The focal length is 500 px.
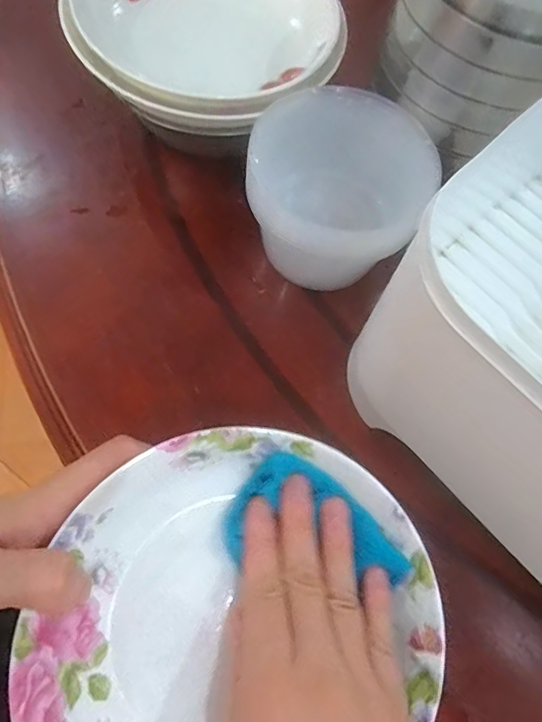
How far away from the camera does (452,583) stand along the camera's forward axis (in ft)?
0.972

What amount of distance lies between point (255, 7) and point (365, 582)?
0.384 meters

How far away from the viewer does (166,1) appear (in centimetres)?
37.1

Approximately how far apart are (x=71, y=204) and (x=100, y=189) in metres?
0.025

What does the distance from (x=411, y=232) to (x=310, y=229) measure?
7.1cm

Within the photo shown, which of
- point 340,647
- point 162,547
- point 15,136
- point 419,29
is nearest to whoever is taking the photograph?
point 340,647

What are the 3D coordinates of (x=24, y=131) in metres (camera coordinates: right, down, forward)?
(-0.195, -0.182, 0.392)

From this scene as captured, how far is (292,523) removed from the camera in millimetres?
231

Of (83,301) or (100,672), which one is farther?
(83,301)

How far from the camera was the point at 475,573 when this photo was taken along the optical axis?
30.0 centimetres

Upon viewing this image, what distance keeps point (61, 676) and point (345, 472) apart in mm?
151

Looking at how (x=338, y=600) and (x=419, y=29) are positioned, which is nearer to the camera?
(x=338, y=600)

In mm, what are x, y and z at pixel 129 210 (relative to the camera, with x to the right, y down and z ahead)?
(-107, -114, 375)

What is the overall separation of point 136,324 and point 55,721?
21.4 centimetres

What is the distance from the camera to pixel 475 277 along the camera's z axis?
1.133 feet

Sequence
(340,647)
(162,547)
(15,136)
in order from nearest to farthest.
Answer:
(340,647), (162,547), (15,136)

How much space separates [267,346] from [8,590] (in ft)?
0.665

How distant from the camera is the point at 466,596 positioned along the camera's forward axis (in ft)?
0.966

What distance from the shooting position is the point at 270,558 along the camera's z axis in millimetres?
224

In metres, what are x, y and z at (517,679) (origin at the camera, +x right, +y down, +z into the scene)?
(0.137, 0.177, 0.276)

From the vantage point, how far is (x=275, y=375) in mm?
331

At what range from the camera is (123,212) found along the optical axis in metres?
0.373

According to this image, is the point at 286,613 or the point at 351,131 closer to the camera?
the point at 286,613
